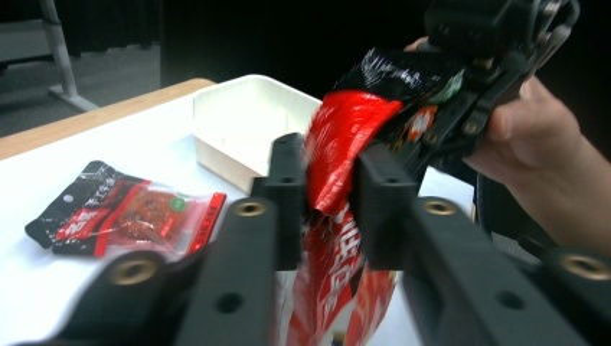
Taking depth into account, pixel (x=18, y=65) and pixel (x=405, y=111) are 96in apart.
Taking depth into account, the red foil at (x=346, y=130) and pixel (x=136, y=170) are 14in apart.
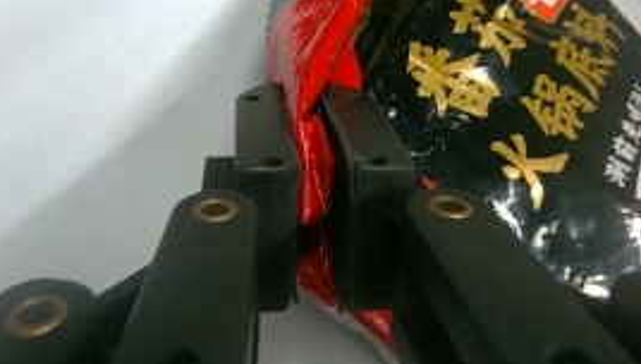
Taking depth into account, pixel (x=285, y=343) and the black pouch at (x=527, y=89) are 3in apart.
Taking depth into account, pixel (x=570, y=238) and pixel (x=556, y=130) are 1in apart.
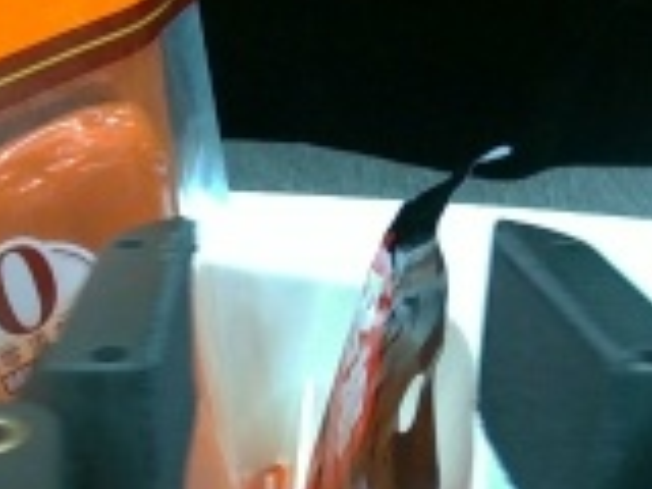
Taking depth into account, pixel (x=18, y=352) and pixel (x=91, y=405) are 3in apart.
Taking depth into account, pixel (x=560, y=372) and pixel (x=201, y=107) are 4in apart.
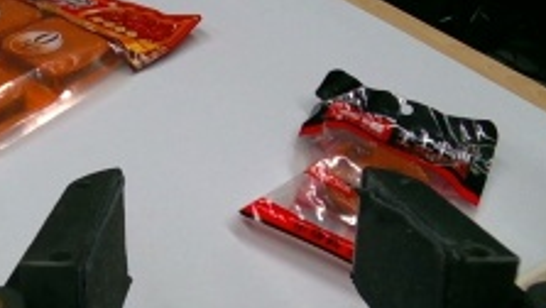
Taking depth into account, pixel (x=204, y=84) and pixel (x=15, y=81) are 5in apart.
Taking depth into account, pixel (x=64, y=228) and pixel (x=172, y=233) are 8in apart.
